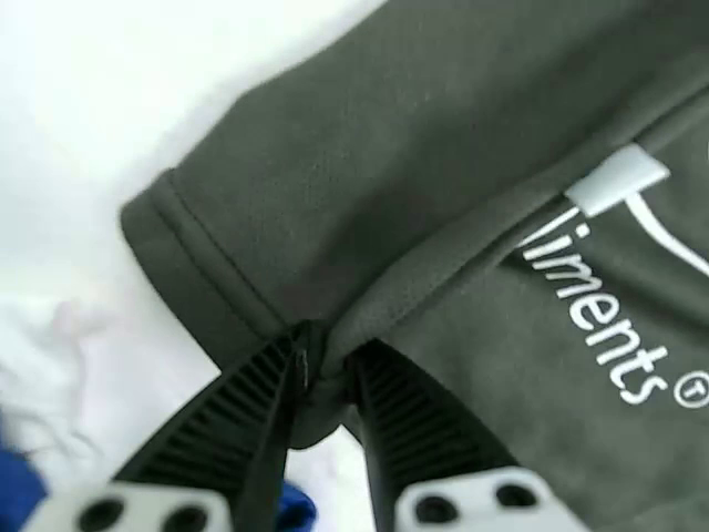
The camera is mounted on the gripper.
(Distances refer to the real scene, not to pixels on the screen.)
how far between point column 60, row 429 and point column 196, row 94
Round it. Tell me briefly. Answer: ~11 centimeters
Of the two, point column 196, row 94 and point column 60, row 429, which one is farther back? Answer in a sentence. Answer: Point column 60, row 429 is further away.
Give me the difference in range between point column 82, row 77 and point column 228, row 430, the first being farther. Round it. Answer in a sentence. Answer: Point column 82, row 77 is 4 centimeters farther back.
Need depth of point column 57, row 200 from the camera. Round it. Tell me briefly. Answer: About 14 centimeters from the camera.
